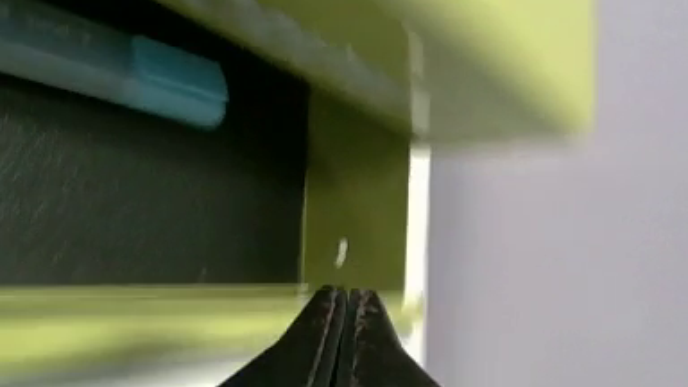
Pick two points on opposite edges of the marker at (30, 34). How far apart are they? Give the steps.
Physical size ≈ 2.2 cm
Edges: (17, 76), (42, 2)
Size in the image = sqrt((42 - 17)^2 + (76 - 2)^2) = 78 px
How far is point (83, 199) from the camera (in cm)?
21.8
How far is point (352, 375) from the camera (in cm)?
9.5
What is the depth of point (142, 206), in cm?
23.8
